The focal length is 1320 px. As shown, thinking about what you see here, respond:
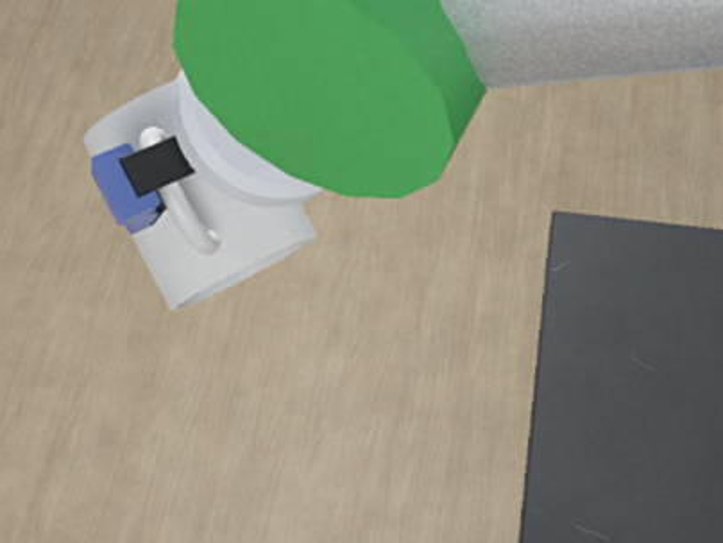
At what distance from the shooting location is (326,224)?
5.884ft

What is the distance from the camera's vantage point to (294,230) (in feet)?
2.127

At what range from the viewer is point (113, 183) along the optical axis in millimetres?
544

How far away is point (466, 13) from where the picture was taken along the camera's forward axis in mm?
377

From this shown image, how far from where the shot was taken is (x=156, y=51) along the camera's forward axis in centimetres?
198.3

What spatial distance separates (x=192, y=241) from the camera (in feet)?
1.984

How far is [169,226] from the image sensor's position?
63.7 cm

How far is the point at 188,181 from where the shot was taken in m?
0.633

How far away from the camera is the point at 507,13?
1.217ft
